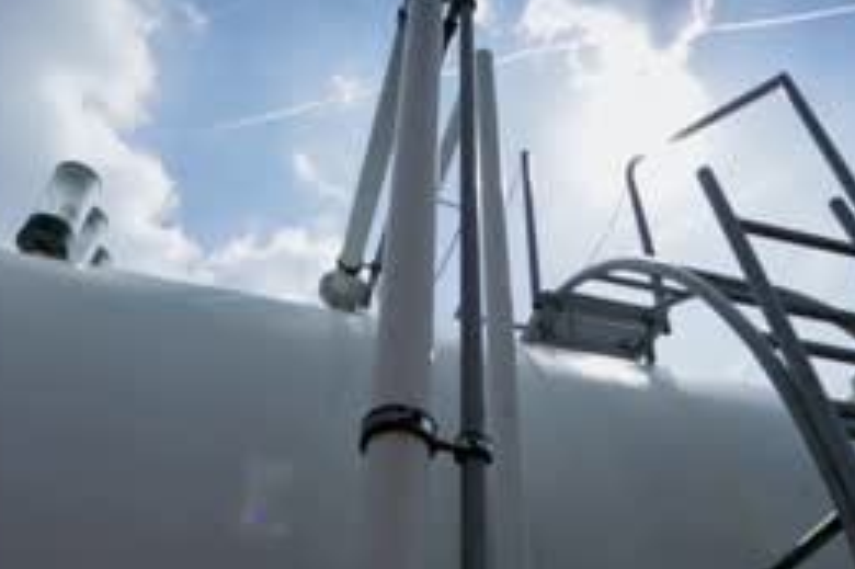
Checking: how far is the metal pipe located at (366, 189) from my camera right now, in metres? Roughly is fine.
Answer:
about 2.6 meters
